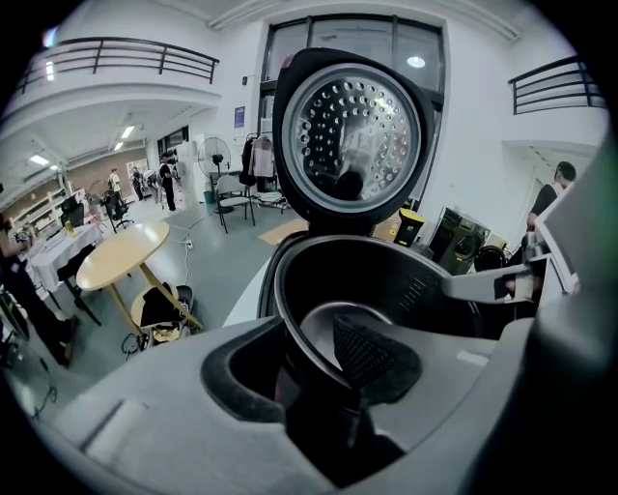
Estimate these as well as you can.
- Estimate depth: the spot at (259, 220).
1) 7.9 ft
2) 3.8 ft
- 1
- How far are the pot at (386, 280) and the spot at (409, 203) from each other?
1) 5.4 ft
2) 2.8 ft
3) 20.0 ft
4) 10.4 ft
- 4
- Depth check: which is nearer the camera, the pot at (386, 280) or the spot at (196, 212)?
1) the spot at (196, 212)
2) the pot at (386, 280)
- 2
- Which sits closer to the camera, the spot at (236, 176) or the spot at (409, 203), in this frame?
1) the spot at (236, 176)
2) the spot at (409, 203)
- 2
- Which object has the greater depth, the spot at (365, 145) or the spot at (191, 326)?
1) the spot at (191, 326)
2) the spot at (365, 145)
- 1
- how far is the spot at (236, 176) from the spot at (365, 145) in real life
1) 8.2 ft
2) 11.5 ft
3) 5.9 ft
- 2
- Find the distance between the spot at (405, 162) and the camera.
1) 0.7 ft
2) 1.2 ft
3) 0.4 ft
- 1
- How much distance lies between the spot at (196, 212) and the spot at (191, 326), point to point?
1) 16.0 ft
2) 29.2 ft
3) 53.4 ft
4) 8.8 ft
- 4
